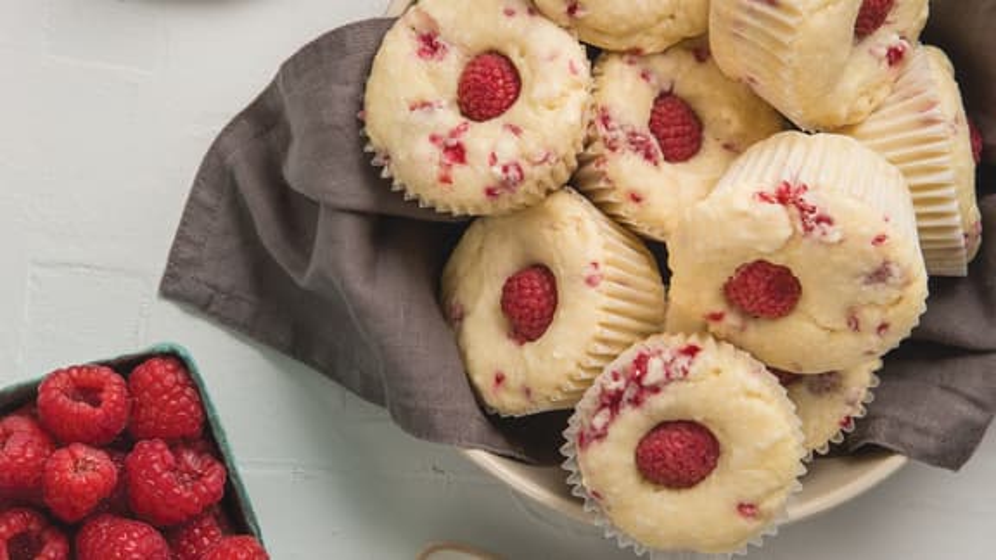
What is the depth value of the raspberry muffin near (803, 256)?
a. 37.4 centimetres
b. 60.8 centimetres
b
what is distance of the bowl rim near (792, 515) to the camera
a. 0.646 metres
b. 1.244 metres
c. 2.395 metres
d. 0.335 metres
a
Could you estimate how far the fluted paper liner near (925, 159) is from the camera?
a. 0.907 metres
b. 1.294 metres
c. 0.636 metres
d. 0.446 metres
c
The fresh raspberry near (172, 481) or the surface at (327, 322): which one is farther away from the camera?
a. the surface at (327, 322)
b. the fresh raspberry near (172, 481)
a
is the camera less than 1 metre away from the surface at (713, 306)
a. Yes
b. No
a
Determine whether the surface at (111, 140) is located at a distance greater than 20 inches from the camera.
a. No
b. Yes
b
